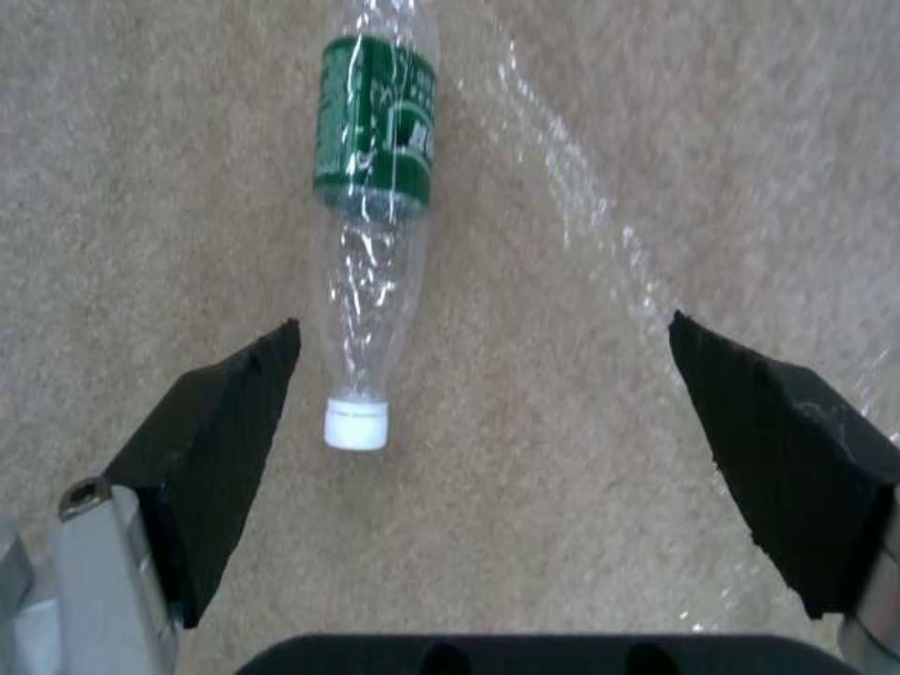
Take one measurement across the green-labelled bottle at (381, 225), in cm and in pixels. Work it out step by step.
Real span ~ 5.6 cm
Edge pixels: (319, 223), (429, 227)
Span in pixels = sqrt((429 - 319)**2 + (227 - 223)**2) = 110 px
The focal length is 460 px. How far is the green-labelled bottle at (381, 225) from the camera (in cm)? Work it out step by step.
Distance = focal length * real span / span in pixels = 460 * 5.6 / 110 = 23.4 cm
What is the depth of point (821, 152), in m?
0.310
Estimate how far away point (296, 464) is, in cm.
26.3
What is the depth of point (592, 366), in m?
0.286
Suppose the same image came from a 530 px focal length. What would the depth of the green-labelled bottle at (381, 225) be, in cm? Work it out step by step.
Distance = focal length * real span / span in pixels = 530 * 5.6 / 110 = 27.0 cm
